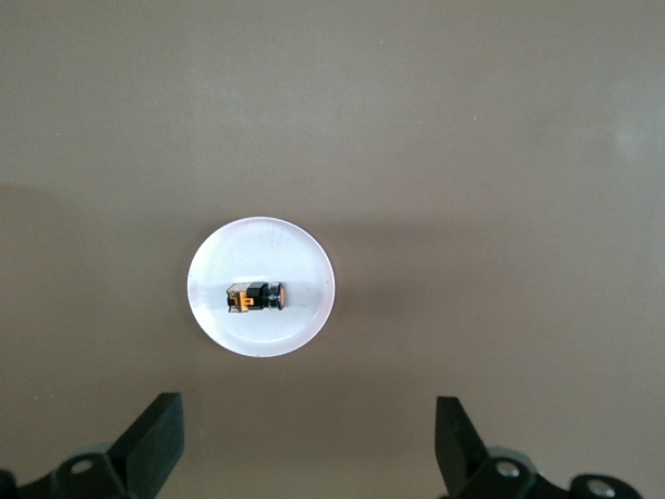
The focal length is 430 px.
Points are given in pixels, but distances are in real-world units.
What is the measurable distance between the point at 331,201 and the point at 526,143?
0.26 meters

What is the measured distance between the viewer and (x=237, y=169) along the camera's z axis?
53.7cm

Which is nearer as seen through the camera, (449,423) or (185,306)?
(449,423)

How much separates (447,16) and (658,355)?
572mm

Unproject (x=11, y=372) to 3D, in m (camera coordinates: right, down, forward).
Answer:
(-0.422, 0.162, 0.572)

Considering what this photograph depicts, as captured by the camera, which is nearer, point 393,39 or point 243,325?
point 393,39

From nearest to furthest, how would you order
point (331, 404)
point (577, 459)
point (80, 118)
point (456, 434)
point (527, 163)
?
1. point (456, 434)
2. point (80, 118)
3. point (527, 163)
4. point (331, 404)
5. point (577, 459)

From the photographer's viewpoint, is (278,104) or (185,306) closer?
(278,104)

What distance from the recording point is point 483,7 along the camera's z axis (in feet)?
1.69

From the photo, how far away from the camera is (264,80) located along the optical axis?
518 mm

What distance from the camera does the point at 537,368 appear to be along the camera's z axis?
24.36 inches

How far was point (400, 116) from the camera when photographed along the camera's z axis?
0.54m

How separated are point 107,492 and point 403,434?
591mm

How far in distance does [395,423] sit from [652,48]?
23.81 inches

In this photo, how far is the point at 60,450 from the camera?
0.60 metres

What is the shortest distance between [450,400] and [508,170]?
48.6cm

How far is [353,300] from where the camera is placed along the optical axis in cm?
58.1

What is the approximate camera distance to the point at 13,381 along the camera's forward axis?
575 mm

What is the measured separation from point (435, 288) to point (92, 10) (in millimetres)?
534

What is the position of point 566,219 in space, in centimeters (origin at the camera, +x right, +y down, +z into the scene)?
(31.7, -4.1, 57.6)

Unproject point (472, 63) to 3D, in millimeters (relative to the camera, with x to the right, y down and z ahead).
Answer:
(173, -231, 528)

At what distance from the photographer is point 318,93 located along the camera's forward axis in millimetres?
524

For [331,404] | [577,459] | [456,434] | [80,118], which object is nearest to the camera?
[456,434]
